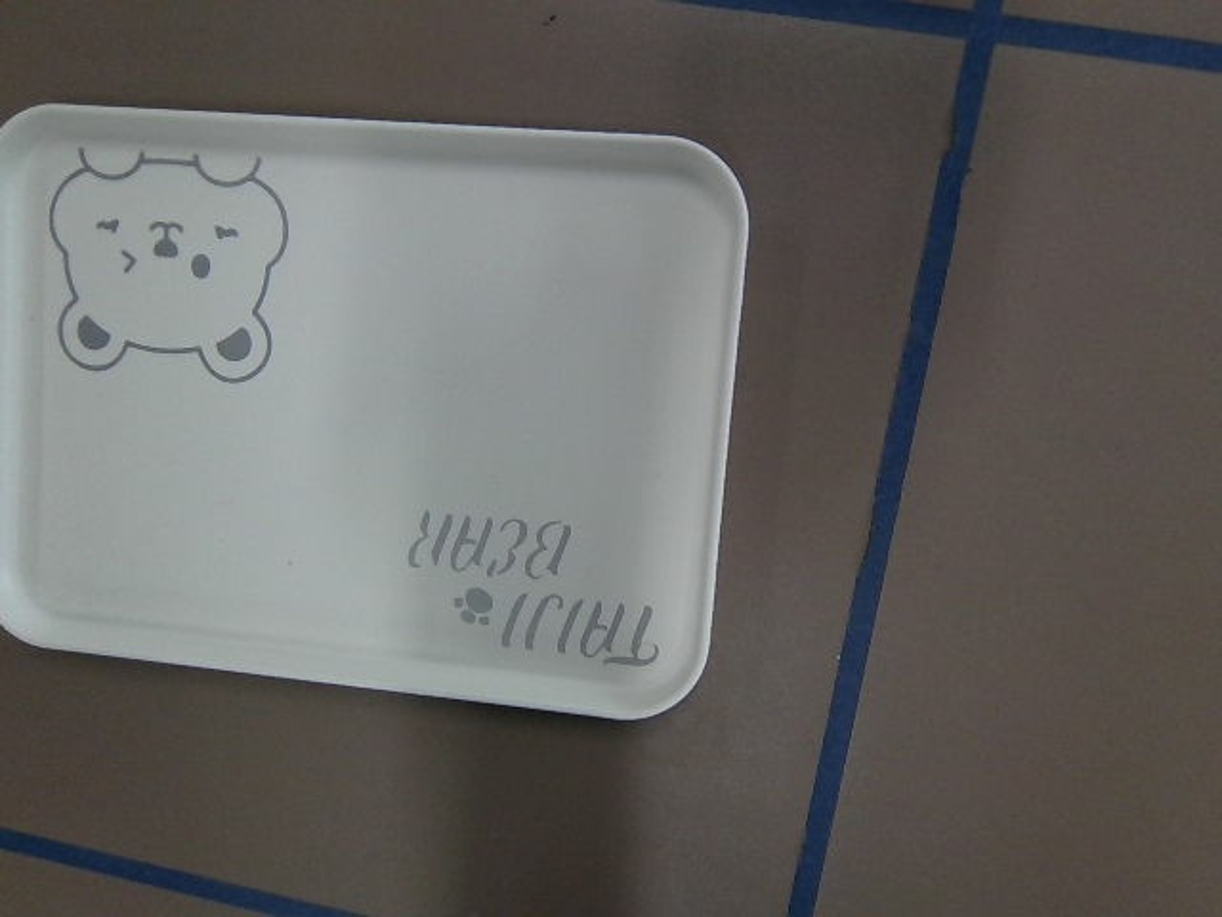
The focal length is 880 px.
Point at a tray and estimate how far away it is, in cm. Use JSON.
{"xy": [367, 392], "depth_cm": 35.6}
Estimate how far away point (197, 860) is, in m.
0.384
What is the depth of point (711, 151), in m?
0.329
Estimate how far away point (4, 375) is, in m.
0.367
